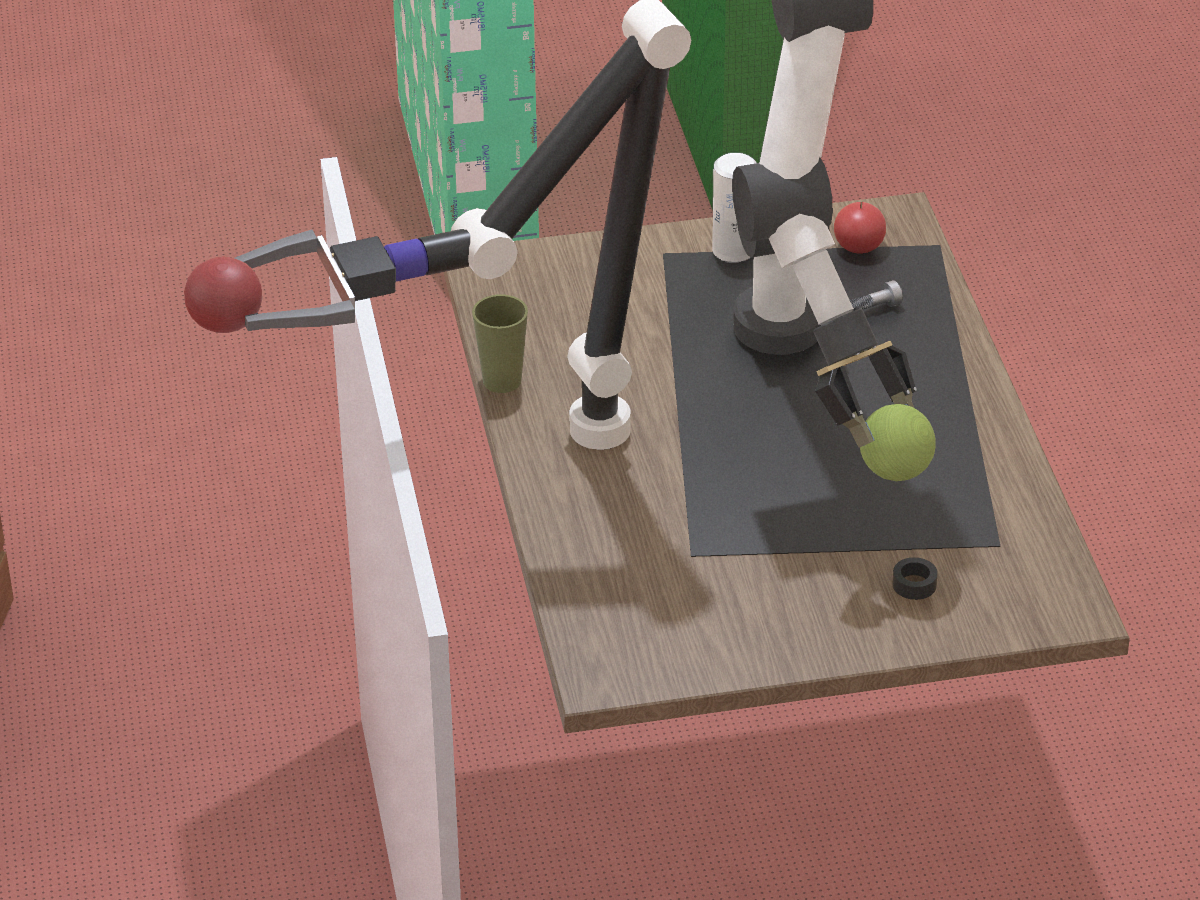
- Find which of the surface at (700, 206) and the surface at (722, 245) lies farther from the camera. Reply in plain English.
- That would be the surface at (700, 206).
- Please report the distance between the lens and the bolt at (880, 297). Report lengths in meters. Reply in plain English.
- It's 4.09 meters away.
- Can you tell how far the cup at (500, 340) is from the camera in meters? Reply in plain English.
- Approximately 3.93 meters.
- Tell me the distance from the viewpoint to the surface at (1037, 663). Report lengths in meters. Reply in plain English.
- Roughly 3.65 meters.
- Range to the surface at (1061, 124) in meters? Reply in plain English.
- Around 5.82 meters.
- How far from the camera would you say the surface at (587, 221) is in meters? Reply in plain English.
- 5.61 meters from the camera.
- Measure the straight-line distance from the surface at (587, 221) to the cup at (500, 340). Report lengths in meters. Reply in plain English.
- ~1.71 meters
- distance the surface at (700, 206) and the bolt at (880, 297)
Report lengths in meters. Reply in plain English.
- They're about 1.58 meters apart.
